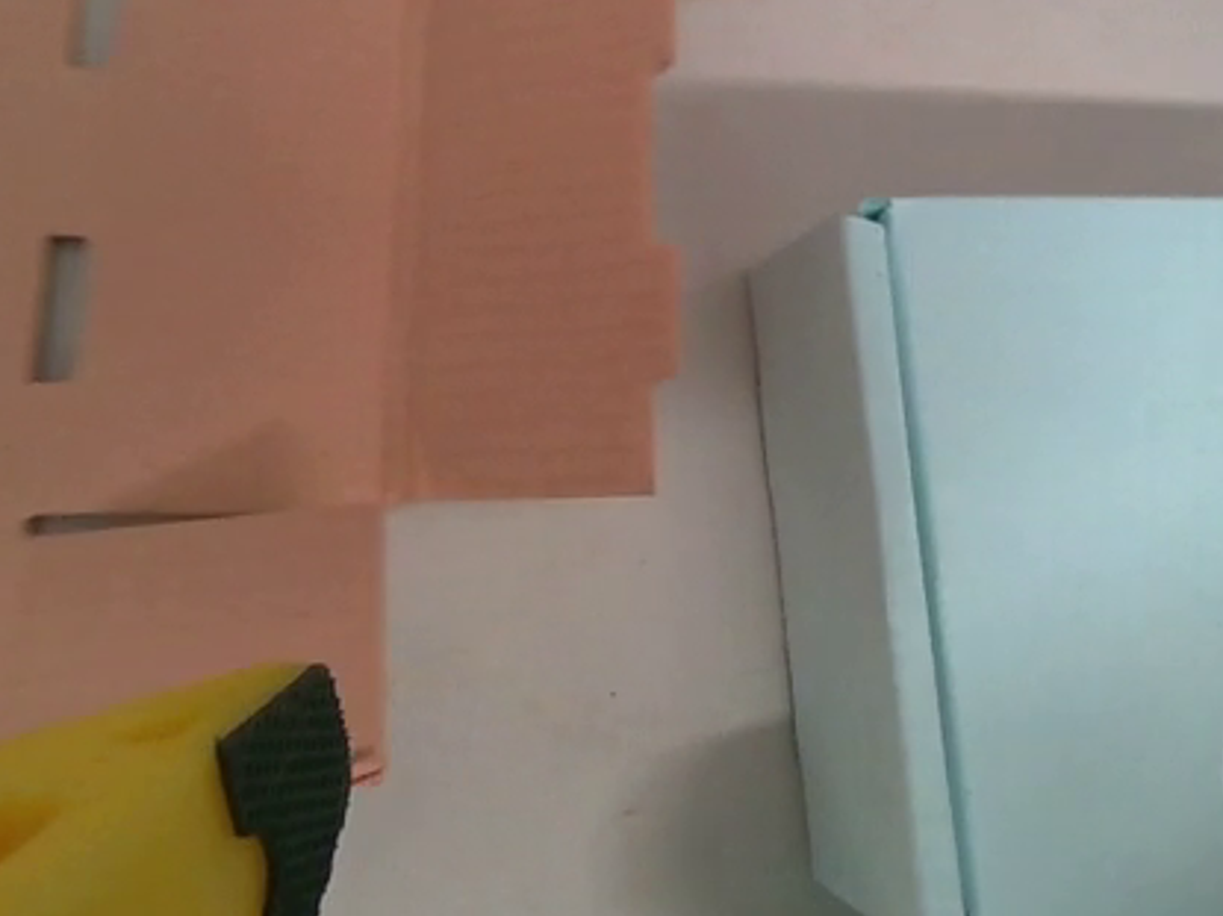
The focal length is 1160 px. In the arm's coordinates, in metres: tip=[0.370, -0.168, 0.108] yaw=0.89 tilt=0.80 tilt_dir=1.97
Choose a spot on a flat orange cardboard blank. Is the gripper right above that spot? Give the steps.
Flat orange cardboard blank: at (184, 237)
Spot straight below the gripper: (523, 652)
Offset right in the picture: about -0.052 m
Offset up in the picture: about 0.060 m
Picture right, in the arm's axes = (cos(yaw), sin(yaw)) = (cos(0.89), sin(0.89)) = (0.629, 0.777)
Picture up, in the arm's axes = (-sin(yaw), cos(yaw)) = (-0.777, 0.629)
Move = offset right * picture right + offset up * picture up = -0.052 * (0.629, 0.777) + 0.060 * (-0.777, 0.629) = (-0.079, -0.003) m
Target = tip + move = (0.370, -0.168) + (-0.079, -0.003) = (0.291, -0.171) m
Distance to move = sqrt((-0.079)^2 + (-0.003)^2) = 0.079 m
Lined up (within 0.02 m)? 0.079 >= 0.02, so no
